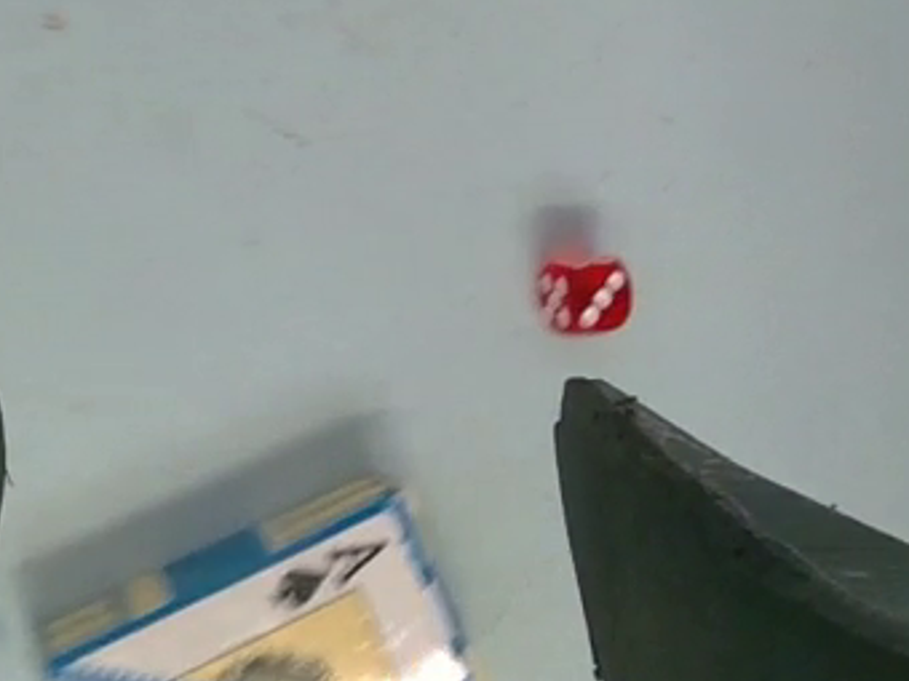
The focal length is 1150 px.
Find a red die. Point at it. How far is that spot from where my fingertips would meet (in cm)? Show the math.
Where the fingertips would meet: at (277, 408), depth ≈ 14.9 cm
Red die: at (578, 281), depth ≈ 28.4 cm
Ahead = object depth − fingertip depth = 28.4 − 14.9 = 13.5 cm
Right of the fingertips ≈ 7.3 cm
Down from the fingertips ≈ -1.5 cm
Distance = √(ahead² + right² + down²) = √(13.5² + 7.3² + (-1.5)²) = 15.4 cm
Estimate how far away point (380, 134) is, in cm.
28.0
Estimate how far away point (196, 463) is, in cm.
27.6
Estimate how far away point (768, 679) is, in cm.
8.4
